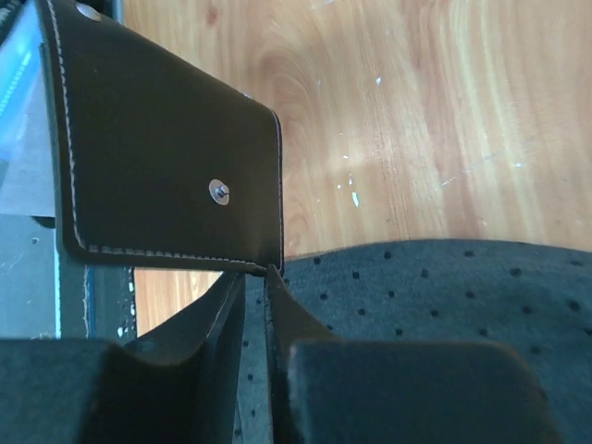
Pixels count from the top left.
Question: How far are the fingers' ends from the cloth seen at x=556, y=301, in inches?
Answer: roughly 4.8in

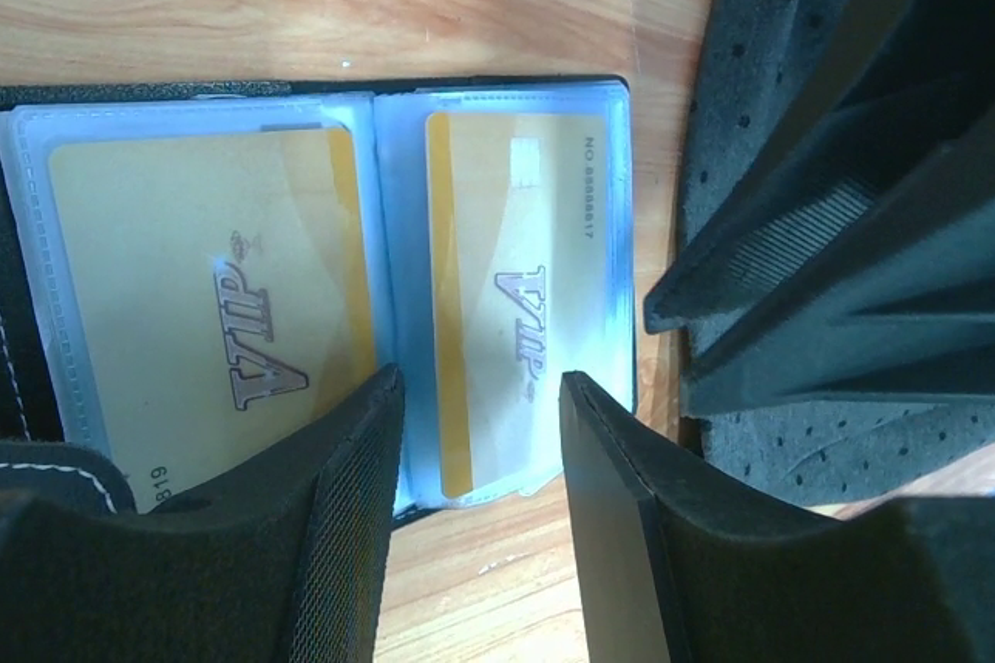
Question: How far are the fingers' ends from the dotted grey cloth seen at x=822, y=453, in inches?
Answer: roughly 8.2in

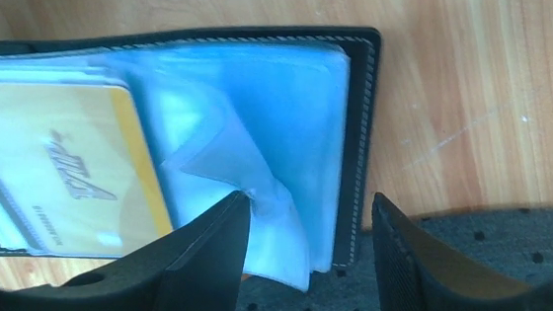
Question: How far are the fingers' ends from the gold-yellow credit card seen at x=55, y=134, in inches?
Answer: roughly 3.2in

